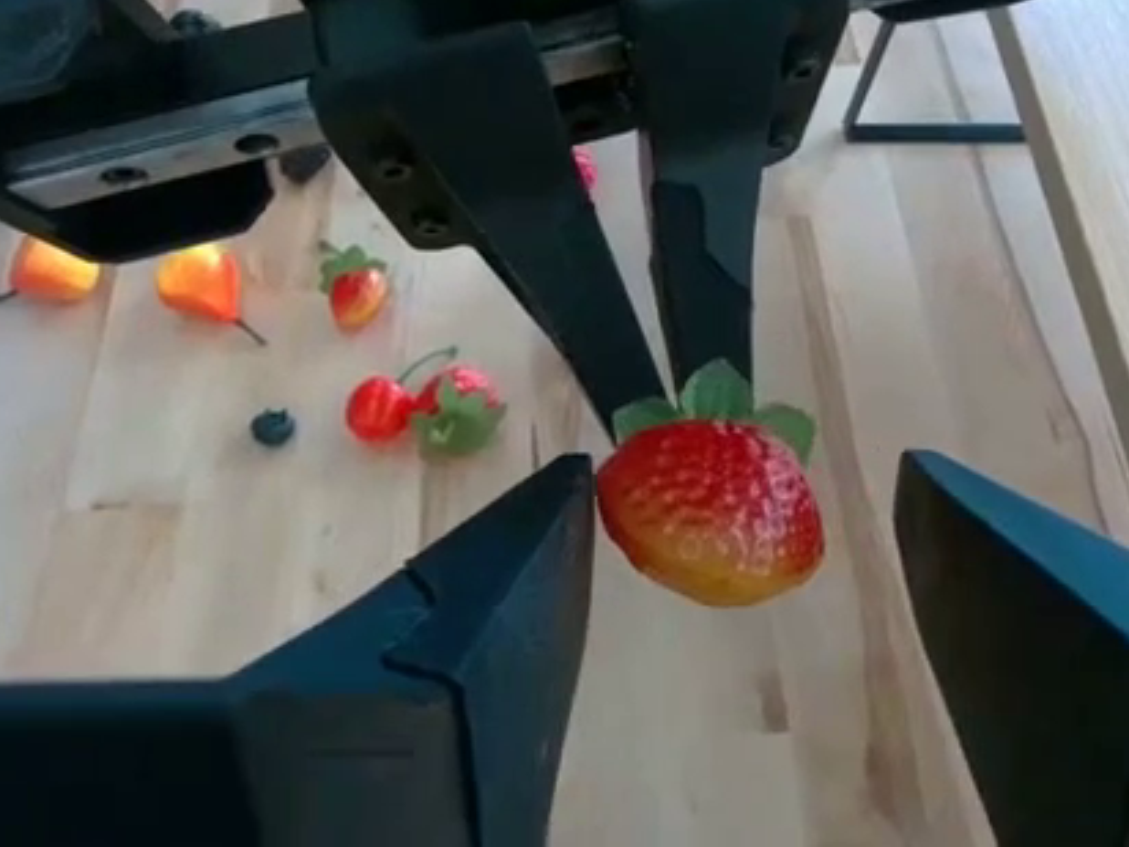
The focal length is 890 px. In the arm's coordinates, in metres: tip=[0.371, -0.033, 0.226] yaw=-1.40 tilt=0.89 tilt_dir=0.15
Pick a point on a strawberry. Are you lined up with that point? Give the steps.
Strawberry: pixel (700, 486)
Where the gripper would land if lowered vertically: (759, 504)
Gap right in the picture ≈ -0.008 m
Gap up in the picture ≈ -0.001 m
Picture right, in the arm's axes = (cos(yaw), sin(yaw)) = (cos(-1.40), sin(-1.40)) = (0.170, -0.985)
Picture up, in the arm's axes = (-sin(yaw), cos(yaw)) = (0.985, 0.170)
Move = gap right × picture right + gap up × picture up = -0.008 × (0.170, -0.985) + (-0.001) × (0.985, 0.170) = (-0.002, 0.008) m
New position = tip + move = (0.371, -0.033) + (-0.002, 0.008) = (0.369, -0.025) m
Length of the move = √((-0.002)² + 0.008²) = 0.008 m
Lined up (within 0.02 m)? 0.008 < 0.02, so yes
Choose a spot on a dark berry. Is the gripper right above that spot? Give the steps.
Dark berry: pixel (275, 423)
Where the gripper would land if lowered vertically: (759, 504)
Gap right in the picture ≈ -0.159 m
Gap up in the picture ≈ 0.110 m
Picture right, in the arm's axes = (cos(yaw), sin(yaw)) = (cos(-1.40), sin(-1.40)) = (0.170, -0.985)
Picture up, in the arm's axes = (-sin(yaw), cos(yaw)) = (0.985, 0.170)
Move = gap right × picture right + gap up × picture up = -0.159 × (0.170, -0.985) + 0.110 × (0.985, 0.170) = (0.081, 0.175) m
New position = tip + move = (0.371, -0.033) + (0.081, 0.175) = (0.452, 0.142) m
Length of the move = √(0.081² + 0.175²) = 0.193 m
Lined up (within 0.02 m)? 0.193 ≥ 0.02, so no
